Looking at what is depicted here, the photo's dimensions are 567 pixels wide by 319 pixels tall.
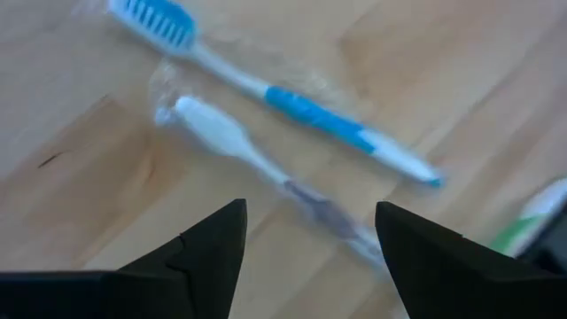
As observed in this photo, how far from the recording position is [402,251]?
0.284 feet

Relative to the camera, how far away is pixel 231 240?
8.6 centimetres

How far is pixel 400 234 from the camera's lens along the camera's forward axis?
87mm

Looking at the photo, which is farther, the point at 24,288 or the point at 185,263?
the point at 185,263

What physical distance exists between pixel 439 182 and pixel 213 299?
0.162 meters

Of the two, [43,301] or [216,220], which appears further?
[216,220]

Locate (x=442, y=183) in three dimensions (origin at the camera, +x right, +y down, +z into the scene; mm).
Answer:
(101, 14, 184)

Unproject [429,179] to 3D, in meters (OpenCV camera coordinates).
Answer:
(0.089, 0.011, 0.177)

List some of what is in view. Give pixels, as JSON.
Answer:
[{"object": "loose toothbrushes", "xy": [293, 97]}]

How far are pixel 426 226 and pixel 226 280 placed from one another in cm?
6.0

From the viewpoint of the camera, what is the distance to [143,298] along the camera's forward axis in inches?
1.70

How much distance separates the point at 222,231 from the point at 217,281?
13mm

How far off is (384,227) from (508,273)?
0.043 meters

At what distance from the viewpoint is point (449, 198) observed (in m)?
0.189

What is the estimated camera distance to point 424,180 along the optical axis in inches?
6.91

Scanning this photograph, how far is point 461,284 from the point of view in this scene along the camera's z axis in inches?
2.47

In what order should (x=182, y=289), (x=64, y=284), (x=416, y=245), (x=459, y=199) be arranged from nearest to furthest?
(x=64, y=284) < (x=182, y=289) < (x=416, y=245) < (x=459, y=199)

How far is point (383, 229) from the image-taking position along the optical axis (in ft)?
0.327
